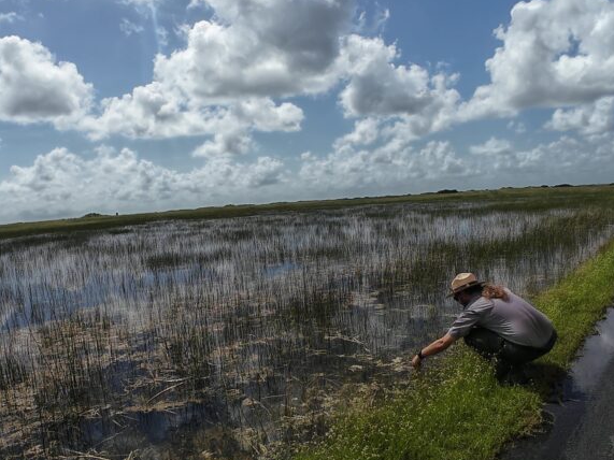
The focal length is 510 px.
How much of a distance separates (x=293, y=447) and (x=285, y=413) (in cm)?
81

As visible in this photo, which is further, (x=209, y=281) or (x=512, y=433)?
(x=209, y=281)

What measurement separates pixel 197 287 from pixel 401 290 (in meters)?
4.78

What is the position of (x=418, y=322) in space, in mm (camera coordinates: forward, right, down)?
(8256, 1830, 1527)

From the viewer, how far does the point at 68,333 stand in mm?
8858

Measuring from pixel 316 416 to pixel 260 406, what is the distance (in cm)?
75

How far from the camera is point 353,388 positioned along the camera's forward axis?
582 cm

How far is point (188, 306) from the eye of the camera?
10.2 m

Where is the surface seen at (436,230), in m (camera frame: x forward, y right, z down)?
(21.41, 5.43, 0.04)

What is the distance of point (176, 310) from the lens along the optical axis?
32.7 ft

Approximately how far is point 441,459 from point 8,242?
107ft

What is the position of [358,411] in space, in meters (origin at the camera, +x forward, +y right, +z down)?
(5.01, 0.52, 1.81)

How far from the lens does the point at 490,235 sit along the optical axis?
18001mm

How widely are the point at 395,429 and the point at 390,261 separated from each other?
9560 mm

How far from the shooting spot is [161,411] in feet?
18.8

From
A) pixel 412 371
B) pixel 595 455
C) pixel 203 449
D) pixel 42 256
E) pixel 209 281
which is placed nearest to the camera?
pixel 595 455

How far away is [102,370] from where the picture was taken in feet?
23.3

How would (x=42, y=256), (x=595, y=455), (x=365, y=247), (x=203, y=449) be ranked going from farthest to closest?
1. (x=42, y=256)
2. (x=365, y=247)
3. (x=203, y=449)
4. (x=595, y=455)

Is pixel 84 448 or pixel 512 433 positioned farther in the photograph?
pixel 84 448

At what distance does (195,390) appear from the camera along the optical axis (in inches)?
244

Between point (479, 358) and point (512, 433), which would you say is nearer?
point (512, 433)

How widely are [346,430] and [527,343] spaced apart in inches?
79.4

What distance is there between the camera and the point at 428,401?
4.73 metres
